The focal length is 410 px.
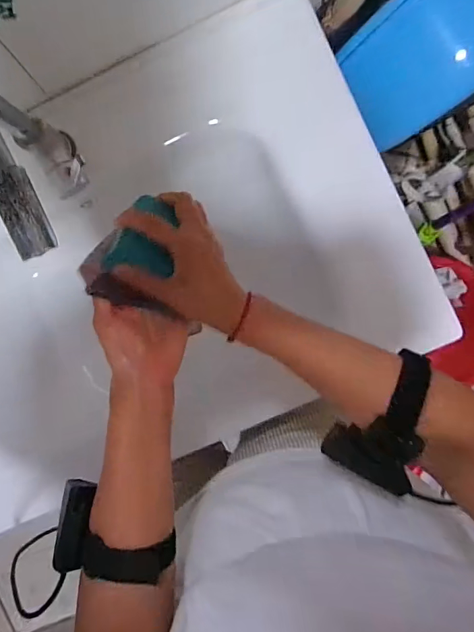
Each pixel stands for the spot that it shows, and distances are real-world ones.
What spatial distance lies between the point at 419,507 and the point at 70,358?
0.456 metres

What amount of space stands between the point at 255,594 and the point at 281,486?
14.3 centimetres

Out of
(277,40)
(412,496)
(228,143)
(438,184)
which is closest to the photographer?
(412,496)

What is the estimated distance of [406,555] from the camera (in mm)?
300

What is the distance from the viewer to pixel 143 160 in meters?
0.568

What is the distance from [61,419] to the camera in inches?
22.29

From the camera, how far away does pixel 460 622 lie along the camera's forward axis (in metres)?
0.242

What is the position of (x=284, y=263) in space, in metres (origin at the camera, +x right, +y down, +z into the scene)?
(0.063, -0.079, 0.599)

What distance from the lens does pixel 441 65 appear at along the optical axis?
0.582 metres

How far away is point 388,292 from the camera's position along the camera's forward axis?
0.540 metres

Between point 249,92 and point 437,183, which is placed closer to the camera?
point 249,92

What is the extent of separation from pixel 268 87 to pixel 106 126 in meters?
0.227

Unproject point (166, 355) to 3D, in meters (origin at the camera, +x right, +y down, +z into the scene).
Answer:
(-0.065, 0.033, 0.357)

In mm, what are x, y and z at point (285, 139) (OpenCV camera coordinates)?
(62, -242, 549)

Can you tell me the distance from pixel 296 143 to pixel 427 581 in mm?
472

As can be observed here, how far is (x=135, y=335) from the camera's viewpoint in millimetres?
338

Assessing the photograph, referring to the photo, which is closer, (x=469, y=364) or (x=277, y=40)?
(x=277, y=40)

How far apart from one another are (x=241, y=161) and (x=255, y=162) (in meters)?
0.020

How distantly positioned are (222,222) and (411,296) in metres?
0.266

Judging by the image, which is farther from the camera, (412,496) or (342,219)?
(342,219)

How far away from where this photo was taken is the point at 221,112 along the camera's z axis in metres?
0.550

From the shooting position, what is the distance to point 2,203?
25.0 centimetres

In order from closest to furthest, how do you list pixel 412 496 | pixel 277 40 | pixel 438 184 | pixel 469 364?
pixel 412 496, pixel 277 40, pixel 438 184, pixel 469 364
